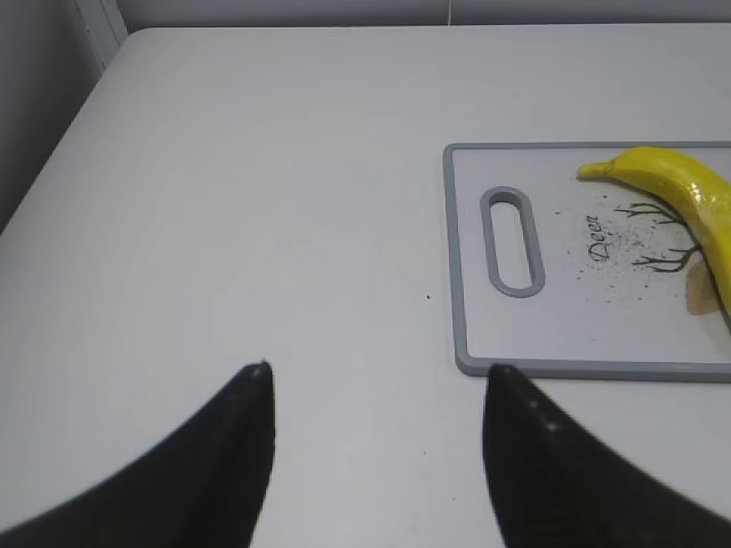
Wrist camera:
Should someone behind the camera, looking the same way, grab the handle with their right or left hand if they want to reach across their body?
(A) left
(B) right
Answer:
(A) left
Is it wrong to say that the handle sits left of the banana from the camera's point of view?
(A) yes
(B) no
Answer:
(B) no
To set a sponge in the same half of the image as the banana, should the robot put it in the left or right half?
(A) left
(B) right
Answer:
(B) right
